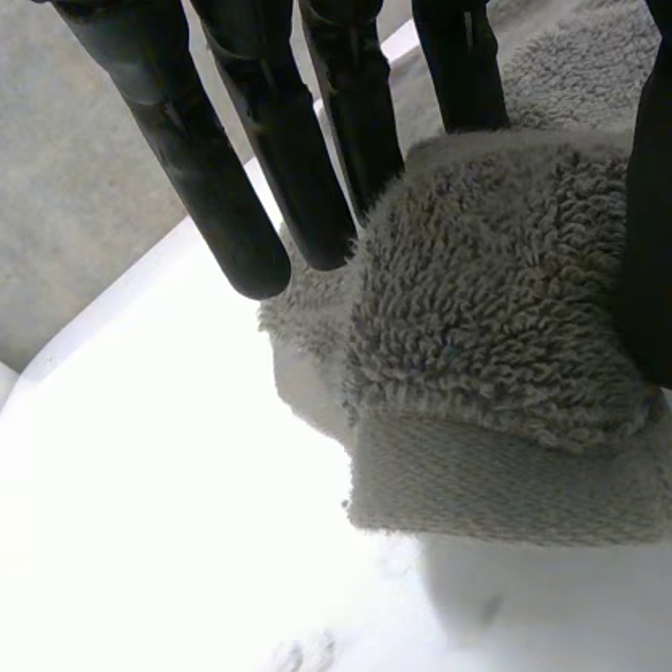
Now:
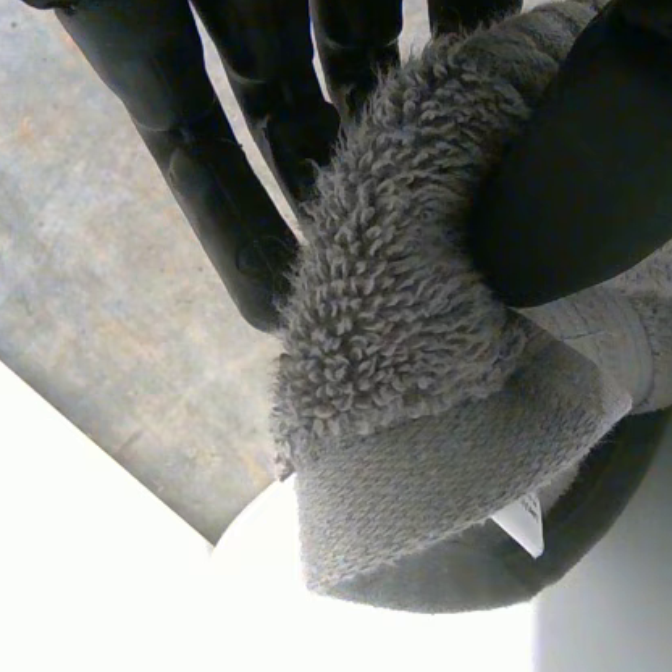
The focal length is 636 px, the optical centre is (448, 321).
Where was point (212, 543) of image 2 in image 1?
[16, 371]
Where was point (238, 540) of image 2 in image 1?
[41, 365]
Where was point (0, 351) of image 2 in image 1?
out of view
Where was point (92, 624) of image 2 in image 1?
out of view
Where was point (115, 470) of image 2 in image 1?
out of view
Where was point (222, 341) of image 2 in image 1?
out of view
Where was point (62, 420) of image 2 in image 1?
out of view
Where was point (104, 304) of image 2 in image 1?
out of view
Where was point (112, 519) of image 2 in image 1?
out of view
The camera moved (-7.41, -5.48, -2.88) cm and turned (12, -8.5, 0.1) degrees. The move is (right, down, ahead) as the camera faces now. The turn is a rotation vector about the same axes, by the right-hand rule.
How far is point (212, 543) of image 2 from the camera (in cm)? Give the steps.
Same point in image 1: (16, 371)
Lens distortion: small
Corrected for the turn = (16, 371) rotated by (-12, 8.5, -0.1) degrees = (130, 500)
Shift in x = 130 - 212 = -82 px
Pixels from centre = 130 - 448 = -318 px
Depth = (focal length · move right - pixels from centre · move ahead) / shift = (636 · (-7.41) - (-318) · (-2.88)) / (-82) = (-4712.76 - 915.84) / (-82) = -5628.6 / (-82) = 68.6 cm
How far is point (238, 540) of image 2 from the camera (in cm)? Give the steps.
Same point in image 1: (41, 365)
Lens distortion: small
Corrected for the turn = (41, 365) rotated by (-12, 8.5, -0.1) degrees = (152, 495)
Shift in x = 152 - 238 = -86 px
Pixels from centre = 152 - 448 = -296 px
Depth = (focal length · move right - pixels from centre · move ahead) / shift = (636 · (-7.41) - (-296) · (-2.88)) / (-86) = (-4712.76 - 852.48) / (-86) = -5565.24 / (-86) = 64.7 cm
